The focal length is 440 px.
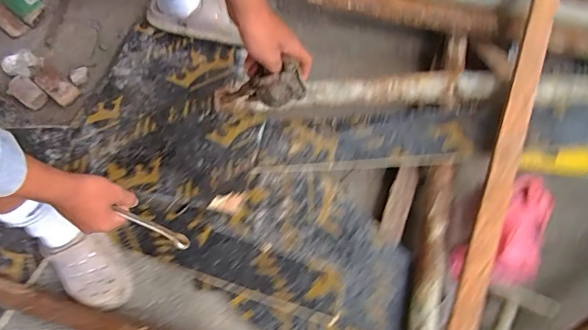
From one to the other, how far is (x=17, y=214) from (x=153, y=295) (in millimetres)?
296

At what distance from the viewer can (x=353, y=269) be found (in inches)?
32.86

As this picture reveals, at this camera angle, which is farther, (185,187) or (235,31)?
(235,31)

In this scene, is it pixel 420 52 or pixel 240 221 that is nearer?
pixel 240 221

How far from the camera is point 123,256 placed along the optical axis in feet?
2.880

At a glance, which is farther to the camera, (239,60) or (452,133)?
(239,60)

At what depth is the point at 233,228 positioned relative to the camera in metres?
0.883

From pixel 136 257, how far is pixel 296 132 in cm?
41.3

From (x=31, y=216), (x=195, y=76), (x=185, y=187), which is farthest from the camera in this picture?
(x=195, y=76)

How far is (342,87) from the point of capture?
84.9 cm

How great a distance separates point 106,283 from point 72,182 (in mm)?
367

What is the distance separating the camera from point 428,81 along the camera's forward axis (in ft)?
2.813

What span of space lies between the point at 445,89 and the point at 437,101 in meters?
0.029

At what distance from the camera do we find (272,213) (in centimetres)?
88.7

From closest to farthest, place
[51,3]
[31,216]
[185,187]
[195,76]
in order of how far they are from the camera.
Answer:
[31,216] → [185,187] → [195,76] → [51,3]

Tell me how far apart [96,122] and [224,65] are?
0.297m

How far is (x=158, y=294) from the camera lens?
2.867ft

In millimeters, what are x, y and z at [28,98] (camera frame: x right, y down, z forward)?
(-580, -146, 960)

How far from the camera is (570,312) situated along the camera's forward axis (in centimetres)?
91.3

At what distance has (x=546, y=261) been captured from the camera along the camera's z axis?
3.180 ft

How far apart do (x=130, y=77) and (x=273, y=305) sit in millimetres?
573

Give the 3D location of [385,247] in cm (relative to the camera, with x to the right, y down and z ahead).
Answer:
(17.8, 16.0, 84.7)

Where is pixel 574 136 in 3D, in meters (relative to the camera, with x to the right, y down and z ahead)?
(0.516, -0.053, 0.796)
